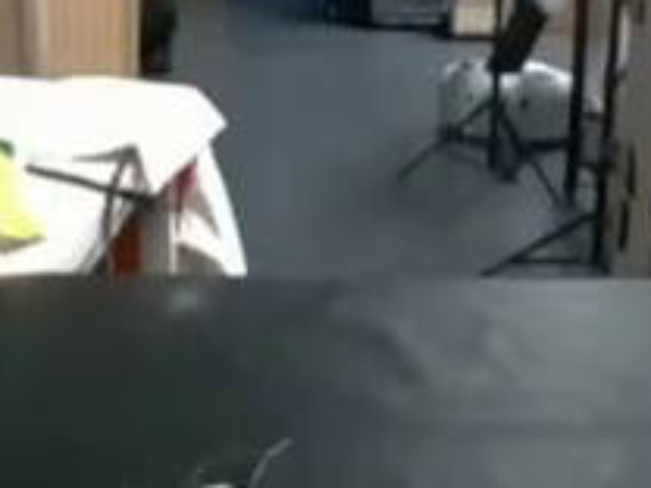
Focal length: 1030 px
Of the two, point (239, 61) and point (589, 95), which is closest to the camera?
Point (589, 95)
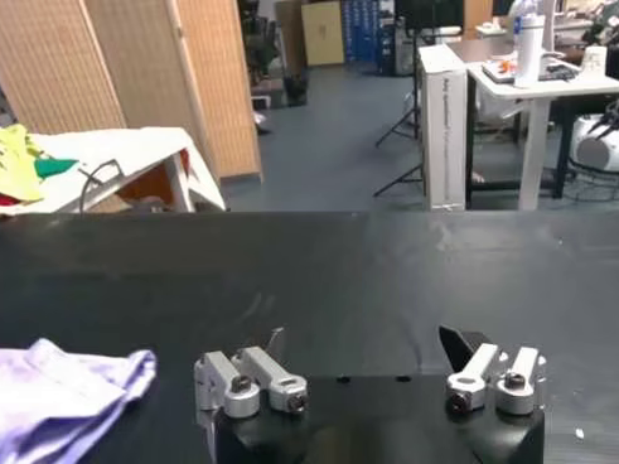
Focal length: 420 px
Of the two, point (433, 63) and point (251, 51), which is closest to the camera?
Point (433, 63)
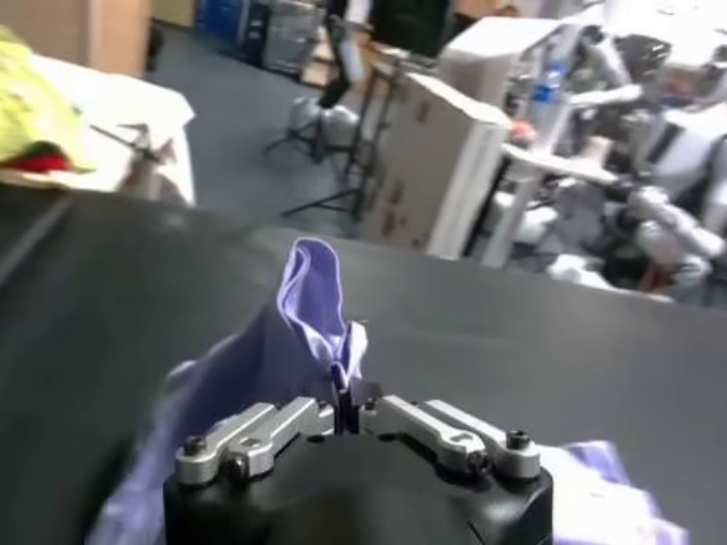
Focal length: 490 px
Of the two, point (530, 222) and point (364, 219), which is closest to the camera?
Point (364, 219)
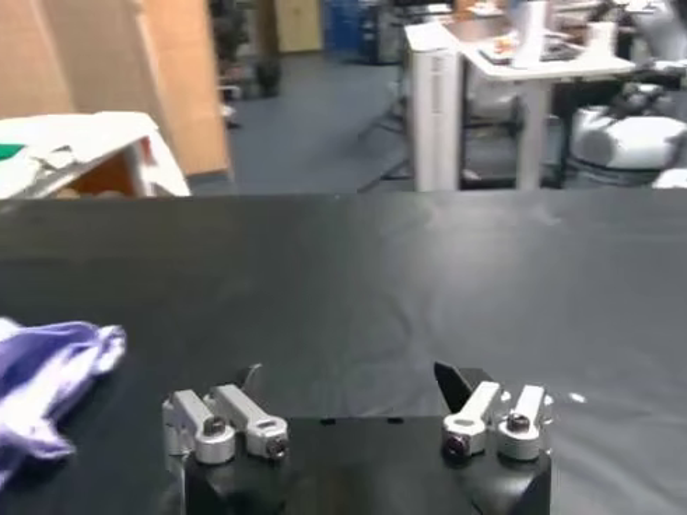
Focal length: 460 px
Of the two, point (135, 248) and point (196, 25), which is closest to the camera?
Point (135, 248)
